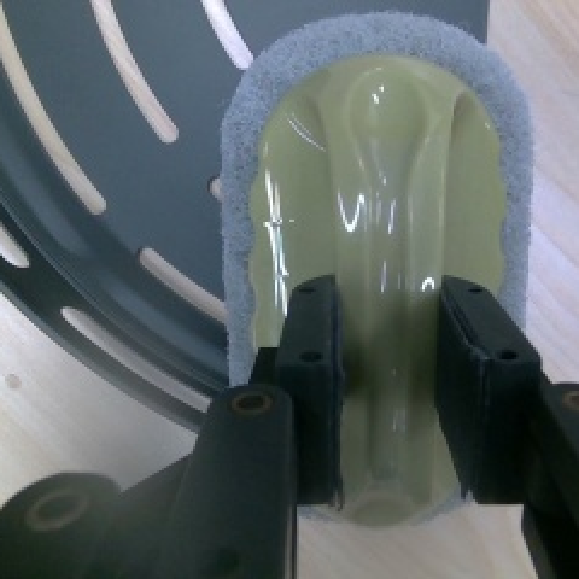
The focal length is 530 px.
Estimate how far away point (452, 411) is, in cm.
9.0
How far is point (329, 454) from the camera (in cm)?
7.8
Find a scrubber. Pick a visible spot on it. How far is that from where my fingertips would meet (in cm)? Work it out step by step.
Where the fingertips would meet: pixel (380, 319), depth ≈ 11.2 cm
Scrubber: pixel (377, 174), depth ≈ 9.6 cm
Forward = object depth - fingertip depth = 9.6 - 11.2 = -1.6 cm
Right of the fingertips ≈ -0.2 cm
Down from the fingertips ≈ -2.7 cm
Total distance = √(forward² + right² + down²) = √((-1.6)² + (-0.2)² + (-2.7)²) = 3.1 cm
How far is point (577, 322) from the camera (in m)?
0.21
